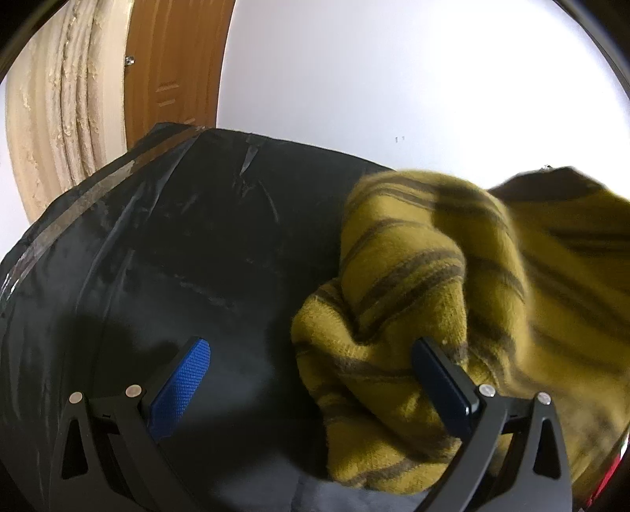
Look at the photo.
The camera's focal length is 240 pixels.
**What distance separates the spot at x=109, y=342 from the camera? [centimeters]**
About 12.6 cm.

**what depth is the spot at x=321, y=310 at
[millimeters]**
About 143 mm.

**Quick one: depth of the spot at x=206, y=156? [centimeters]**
About 33.3 cm.

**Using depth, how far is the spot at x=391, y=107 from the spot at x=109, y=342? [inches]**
About 64.7 in.

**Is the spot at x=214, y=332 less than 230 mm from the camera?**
Yes.

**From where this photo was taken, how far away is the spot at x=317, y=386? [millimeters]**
About 133 mm.

